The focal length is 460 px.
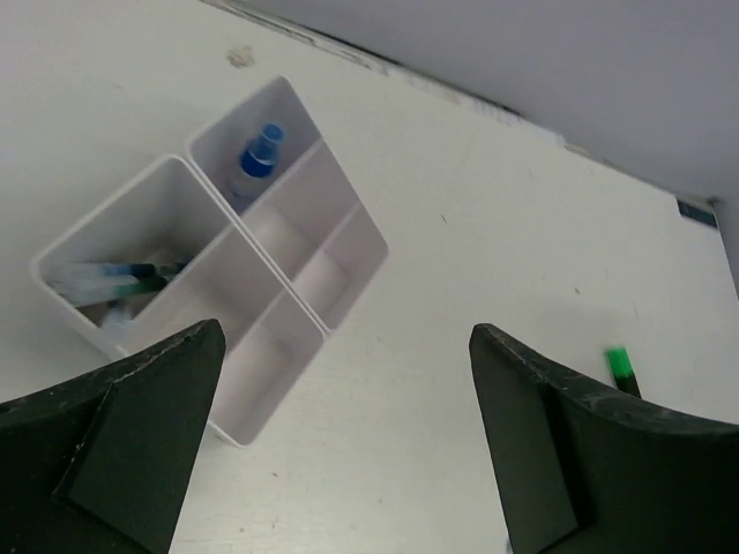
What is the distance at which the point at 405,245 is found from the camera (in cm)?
46.8

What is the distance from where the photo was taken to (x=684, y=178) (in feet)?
2.51

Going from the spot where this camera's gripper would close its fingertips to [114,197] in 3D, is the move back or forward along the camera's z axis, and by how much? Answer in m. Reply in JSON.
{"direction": "forward", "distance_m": 0.075}

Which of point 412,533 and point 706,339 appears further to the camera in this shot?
point 706,339

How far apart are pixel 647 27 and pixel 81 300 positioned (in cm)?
61.0

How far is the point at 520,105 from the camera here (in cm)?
62.7

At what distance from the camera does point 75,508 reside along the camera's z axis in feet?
0.25

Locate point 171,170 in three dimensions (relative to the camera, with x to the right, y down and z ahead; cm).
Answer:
(-10.6, -6.2, 25.2)

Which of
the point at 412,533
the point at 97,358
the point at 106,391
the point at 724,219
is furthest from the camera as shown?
the point at 724,219

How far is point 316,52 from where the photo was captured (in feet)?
1.61

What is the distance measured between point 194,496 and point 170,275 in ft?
0.52

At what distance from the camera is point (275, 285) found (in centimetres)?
30.1

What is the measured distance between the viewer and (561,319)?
0.54 metres

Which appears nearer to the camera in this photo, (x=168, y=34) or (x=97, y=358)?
(x=97, y=358)

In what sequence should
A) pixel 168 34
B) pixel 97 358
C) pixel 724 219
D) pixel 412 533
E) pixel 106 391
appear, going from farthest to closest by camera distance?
pixel 724 219 → pixel 168 34 → pixel 412 533 → pixel 97 358 → pixel 106 391

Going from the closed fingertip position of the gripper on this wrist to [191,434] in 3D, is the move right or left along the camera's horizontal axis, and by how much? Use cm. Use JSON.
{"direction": "left", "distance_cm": 4.2}

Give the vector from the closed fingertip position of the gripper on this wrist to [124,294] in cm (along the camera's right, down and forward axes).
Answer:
(-12.9, -0.9, 10.7)

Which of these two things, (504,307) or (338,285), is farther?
(504,307)

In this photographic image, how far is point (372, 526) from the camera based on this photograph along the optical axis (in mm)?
368

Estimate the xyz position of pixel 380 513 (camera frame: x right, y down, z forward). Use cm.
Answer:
(1.6, 19.3, 37.5)

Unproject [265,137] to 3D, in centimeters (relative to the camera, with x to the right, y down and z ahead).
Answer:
(-5.9, -8.8, 27.6)

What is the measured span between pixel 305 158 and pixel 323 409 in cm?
20.3

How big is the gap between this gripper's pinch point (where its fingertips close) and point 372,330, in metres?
0.27

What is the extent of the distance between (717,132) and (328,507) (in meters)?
0.74

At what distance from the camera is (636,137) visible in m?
0.68

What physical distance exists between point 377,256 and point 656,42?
43.9 cm
